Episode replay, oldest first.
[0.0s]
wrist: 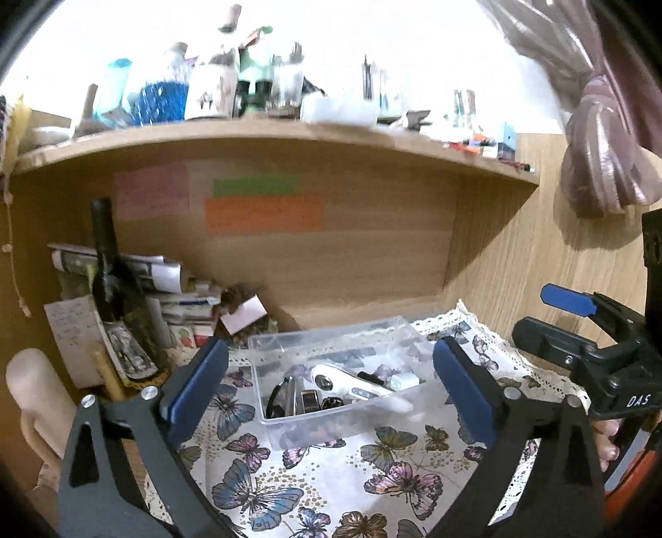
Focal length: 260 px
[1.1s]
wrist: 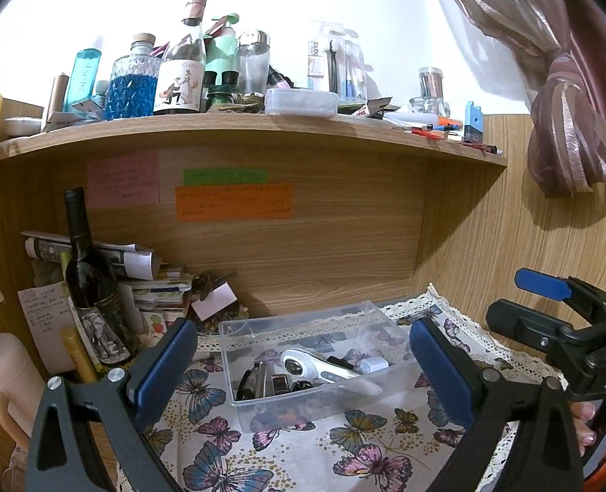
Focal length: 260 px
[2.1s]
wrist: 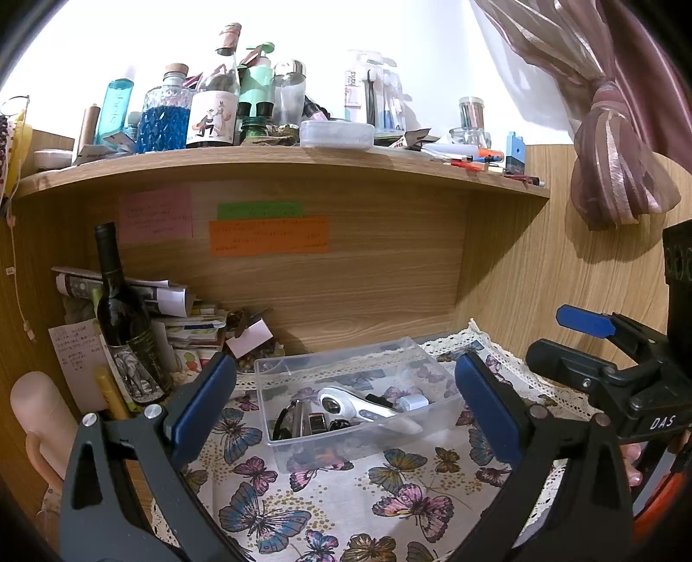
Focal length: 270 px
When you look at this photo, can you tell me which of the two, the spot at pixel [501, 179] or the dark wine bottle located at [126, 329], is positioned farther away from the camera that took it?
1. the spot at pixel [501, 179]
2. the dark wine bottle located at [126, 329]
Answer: 1. the spot at pixel [501, 179]
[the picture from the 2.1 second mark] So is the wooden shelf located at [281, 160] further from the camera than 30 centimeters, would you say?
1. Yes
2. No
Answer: 2. No
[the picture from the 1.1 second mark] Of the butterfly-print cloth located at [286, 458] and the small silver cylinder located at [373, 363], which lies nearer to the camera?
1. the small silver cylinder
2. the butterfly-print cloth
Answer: 2. the butterfly-print cloth
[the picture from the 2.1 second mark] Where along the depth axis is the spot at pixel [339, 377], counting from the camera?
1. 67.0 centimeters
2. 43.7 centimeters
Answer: 2. 43.7 centimeters
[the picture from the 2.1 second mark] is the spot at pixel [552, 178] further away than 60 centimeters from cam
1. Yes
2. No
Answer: 2. No
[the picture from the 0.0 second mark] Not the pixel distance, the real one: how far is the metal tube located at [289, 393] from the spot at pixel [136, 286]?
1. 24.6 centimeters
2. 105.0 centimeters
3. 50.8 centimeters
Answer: 1. 24.6 centimeters
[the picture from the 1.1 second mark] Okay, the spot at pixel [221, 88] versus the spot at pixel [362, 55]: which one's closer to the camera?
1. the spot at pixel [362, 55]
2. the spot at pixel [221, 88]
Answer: 2. the spot at pixel [221, 88]
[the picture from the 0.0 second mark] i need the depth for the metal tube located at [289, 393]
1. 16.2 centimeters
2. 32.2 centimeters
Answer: 2. 32.2 centimeters
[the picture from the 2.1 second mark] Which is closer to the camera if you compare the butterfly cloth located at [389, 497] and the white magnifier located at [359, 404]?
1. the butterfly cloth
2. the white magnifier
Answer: 1. the butterfly cloth
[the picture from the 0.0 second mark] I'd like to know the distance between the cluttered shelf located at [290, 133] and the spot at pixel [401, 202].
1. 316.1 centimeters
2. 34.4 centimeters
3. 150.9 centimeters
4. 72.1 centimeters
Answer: 2. 34.4 centimeters
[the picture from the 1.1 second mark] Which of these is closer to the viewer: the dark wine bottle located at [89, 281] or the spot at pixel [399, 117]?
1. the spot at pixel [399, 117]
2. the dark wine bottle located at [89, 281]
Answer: 2. the dark wine bottle located at [89, 281]
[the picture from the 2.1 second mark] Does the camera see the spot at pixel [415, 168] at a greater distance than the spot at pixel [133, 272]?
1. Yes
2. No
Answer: 2. No
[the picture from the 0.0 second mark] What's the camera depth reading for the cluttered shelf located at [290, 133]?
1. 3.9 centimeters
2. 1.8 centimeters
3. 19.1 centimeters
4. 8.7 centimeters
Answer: 3. 19.1 centimeters
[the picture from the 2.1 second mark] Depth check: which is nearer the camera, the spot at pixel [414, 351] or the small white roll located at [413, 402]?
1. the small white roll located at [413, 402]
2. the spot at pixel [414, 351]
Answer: 1. the small white roll located at [413, 402]
